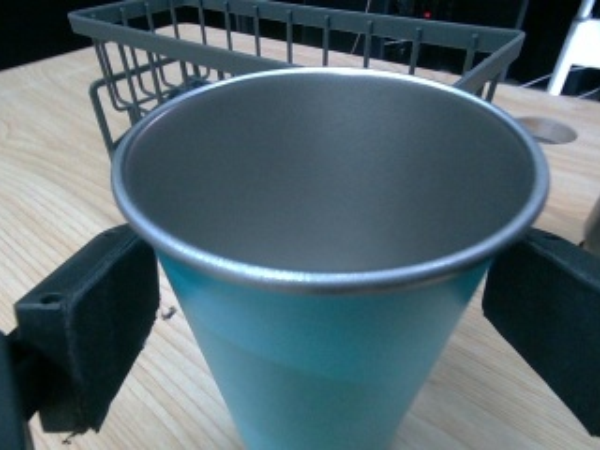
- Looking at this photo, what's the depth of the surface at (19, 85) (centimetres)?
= 43.9
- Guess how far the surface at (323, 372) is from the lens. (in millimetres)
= 61
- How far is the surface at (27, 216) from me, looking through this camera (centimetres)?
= 25.1
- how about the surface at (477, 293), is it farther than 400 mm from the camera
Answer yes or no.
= No.
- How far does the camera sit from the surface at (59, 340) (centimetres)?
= 6.0
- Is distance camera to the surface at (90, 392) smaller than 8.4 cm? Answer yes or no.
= Yes.
